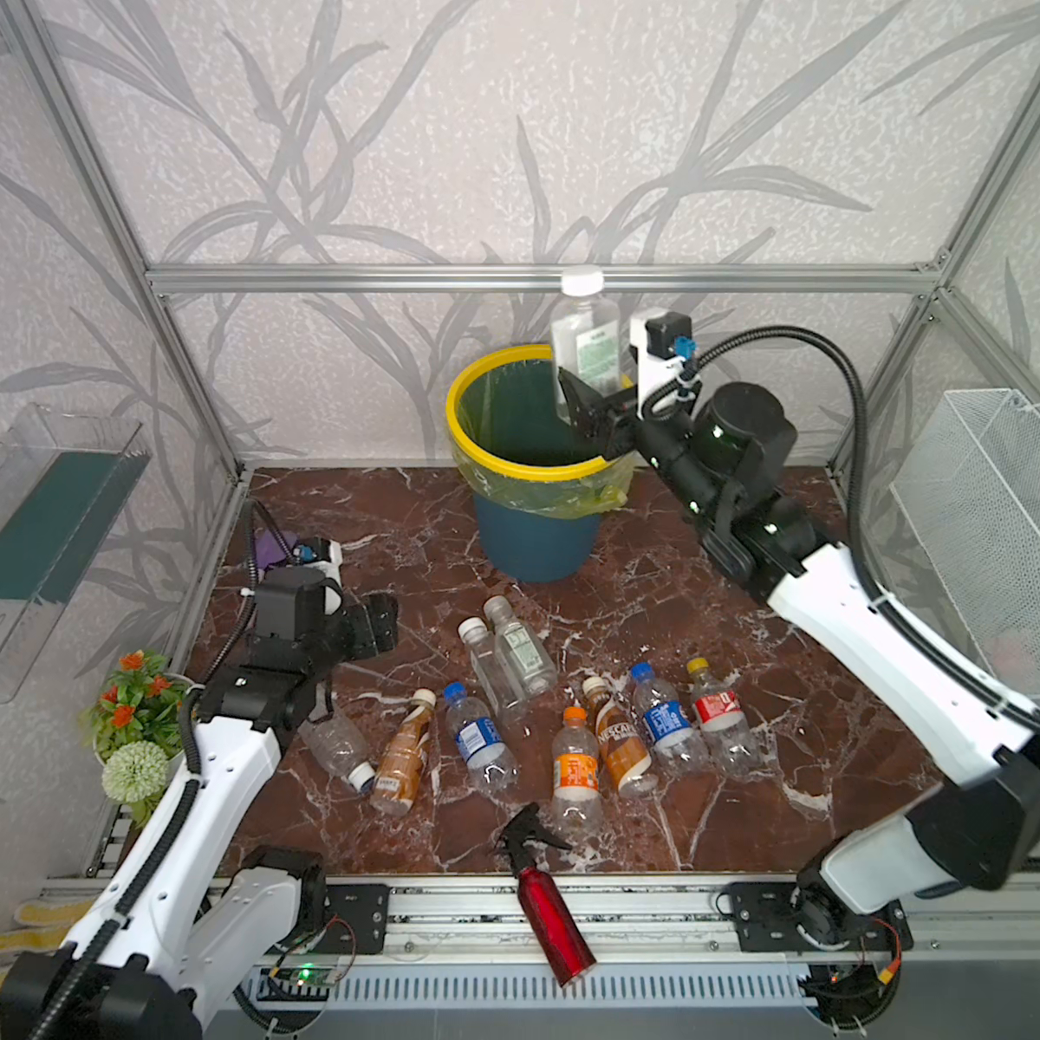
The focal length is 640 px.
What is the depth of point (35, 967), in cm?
38.4
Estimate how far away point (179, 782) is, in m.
0.49
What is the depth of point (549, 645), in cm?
99.5
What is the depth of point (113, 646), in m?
0.92
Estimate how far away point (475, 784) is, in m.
0.85
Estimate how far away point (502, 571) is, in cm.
108.4
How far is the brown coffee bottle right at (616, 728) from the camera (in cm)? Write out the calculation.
Opposite edges: (595, 676), (638, 781)
Actual size ≈ 16.2 cm
Size in the image = √((638 − 595)² + (781 − 676)²) = 113 px
Depth = focal length × actual size ÷ size in the image = 640 × 16.2 ÷ 113 = 91.8 cm
